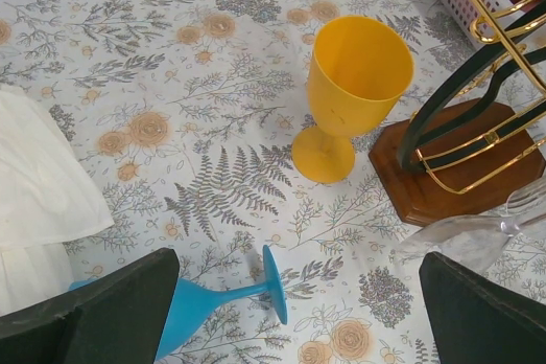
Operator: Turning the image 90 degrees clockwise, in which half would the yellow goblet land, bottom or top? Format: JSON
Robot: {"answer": "bottom"}
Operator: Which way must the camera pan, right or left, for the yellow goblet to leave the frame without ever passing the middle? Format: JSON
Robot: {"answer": "left"}
